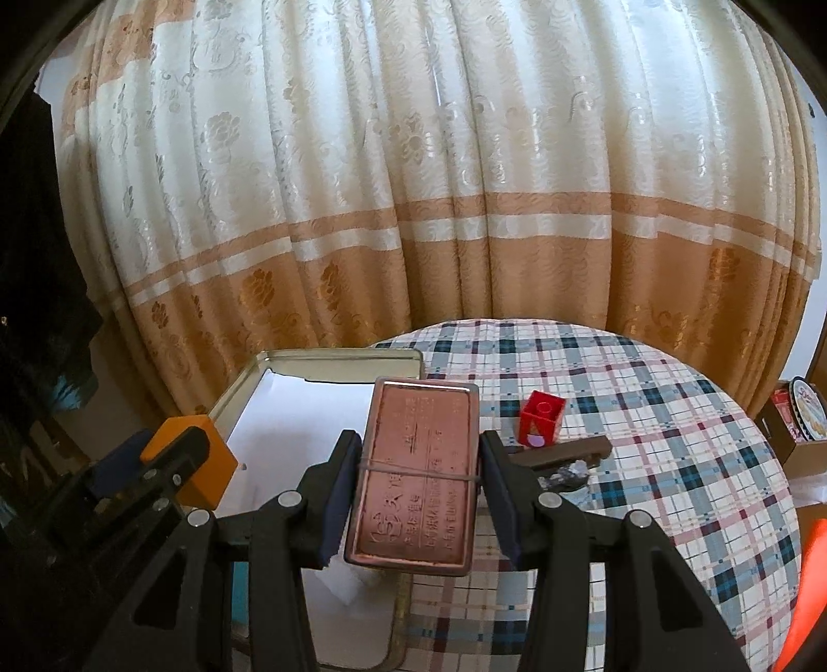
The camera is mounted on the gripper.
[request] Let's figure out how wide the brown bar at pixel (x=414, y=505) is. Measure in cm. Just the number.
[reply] 4.0
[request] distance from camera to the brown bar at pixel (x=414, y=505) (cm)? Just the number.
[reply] 9.7
